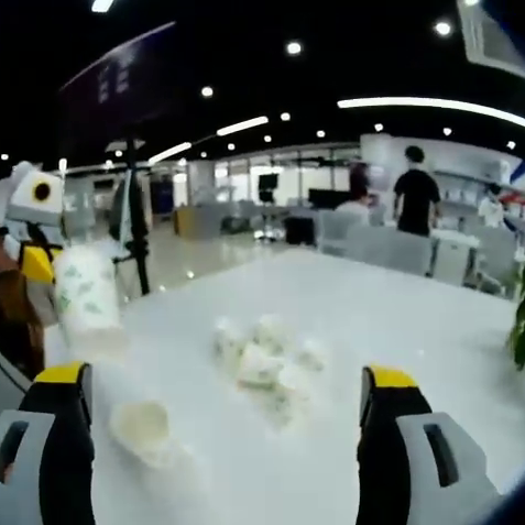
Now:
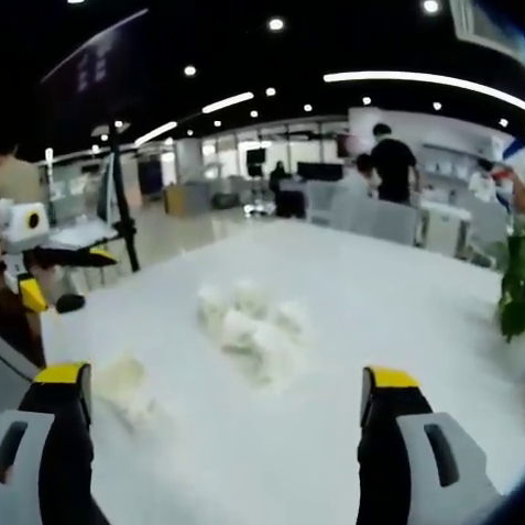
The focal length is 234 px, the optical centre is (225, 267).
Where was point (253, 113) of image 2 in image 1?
[267, 138]
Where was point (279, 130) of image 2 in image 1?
[291, 156]
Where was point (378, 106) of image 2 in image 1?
[389, 132]
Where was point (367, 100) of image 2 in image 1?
[379, 127]
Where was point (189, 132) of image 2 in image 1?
[203, 154]
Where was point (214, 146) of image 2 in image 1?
[226, 170]
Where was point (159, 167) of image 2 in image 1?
[170, 188]
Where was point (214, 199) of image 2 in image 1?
[224, 223]
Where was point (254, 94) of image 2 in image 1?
[269, 118]
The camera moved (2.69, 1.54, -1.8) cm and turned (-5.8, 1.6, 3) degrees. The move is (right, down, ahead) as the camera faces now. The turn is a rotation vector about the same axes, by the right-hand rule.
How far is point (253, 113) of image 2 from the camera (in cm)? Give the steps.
In image 1: (267, 138)
Lens distortion: too large to triangulate
Estimated depth ≈ 483.4 cm
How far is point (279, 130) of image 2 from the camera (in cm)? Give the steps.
In image 1: (291, 156)
Lens distortion: too large to triangulate
Estimated depth ≈ 480.6 cm
